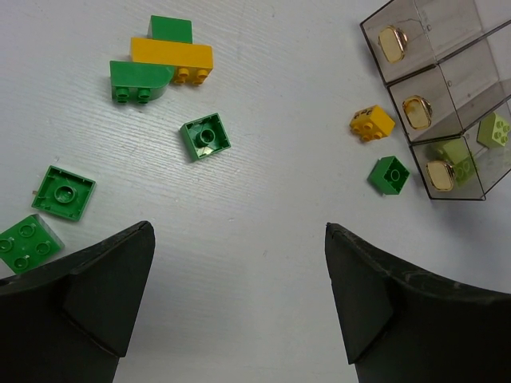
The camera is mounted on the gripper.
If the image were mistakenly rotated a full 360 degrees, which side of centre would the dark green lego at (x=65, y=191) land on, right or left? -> left
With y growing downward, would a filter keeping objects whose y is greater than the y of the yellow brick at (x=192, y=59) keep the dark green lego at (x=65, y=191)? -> yes
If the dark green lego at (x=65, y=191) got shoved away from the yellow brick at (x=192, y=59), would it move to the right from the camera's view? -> no
